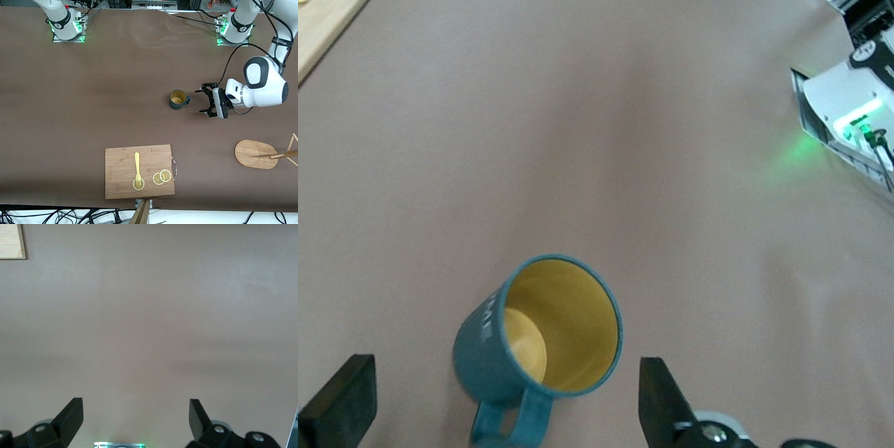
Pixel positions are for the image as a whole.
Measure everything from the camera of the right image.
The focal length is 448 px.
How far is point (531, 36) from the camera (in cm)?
54.2
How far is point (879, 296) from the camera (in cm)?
61.4
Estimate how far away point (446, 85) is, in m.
0.438
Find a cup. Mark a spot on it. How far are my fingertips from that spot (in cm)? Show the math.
Where the fingertips would meet: at (508, 365), depth ~ 16.4 cm
Cup: at (540, 347), depth ~ 33.8 cm
Forward = object depth - fingertip depth = 33.8 - 16.4 = 17.4 cm
Right of the fingertips ~ 1.3 cm
Down from the fingertips ~ 5.2 cm
Distance = sqrt(forward**2 + right**2 + down**2) = sqrt(17.4**2 + 1.3**2 + 5.2**2) = 18.2 cm
